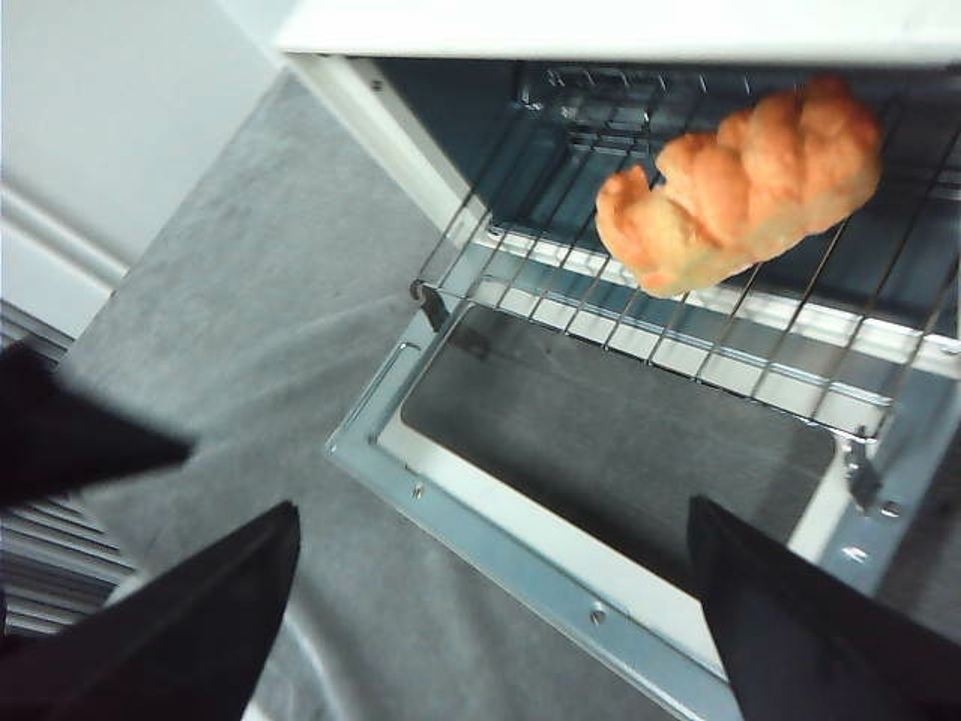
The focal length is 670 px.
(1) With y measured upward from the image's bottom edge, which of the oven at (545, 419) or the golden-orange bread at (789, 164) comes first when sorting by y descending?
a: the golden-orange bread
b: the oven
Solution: a: the golden-orange bread
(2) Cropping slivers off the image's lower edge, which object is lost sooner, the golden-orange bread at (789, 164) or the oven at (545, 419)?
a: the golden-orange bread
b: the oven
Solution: b: the oven
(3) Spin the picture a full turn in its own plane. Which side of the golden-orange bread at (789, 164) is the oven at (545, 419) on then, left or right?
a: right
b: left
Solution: b: left
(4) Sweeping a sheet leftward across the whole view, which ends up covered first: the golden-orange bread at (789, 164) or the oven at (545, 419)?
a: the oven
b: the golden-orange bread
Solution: b: the golden-orange bread
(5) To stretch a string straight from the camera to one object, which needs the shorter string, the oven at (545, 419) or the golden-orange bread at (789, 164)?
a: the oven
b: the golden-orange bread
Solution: b: the golden-orange bread
